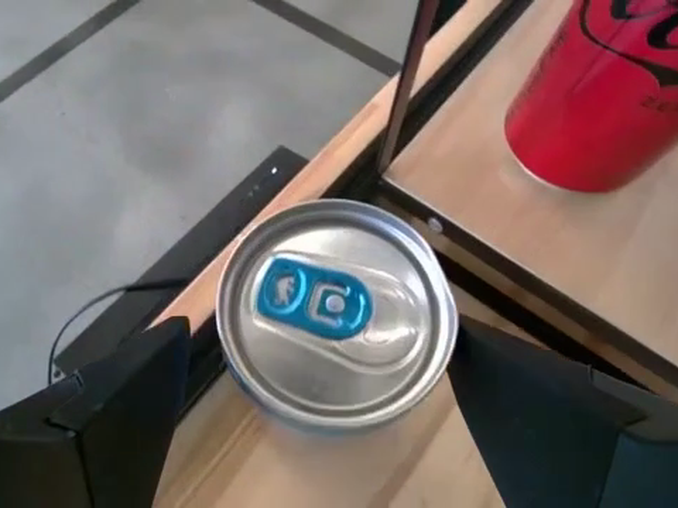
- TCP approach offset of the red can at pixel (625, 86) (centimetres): 7.7
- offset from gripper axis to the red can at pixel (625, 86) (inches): right by 4.5 and up by 2.3
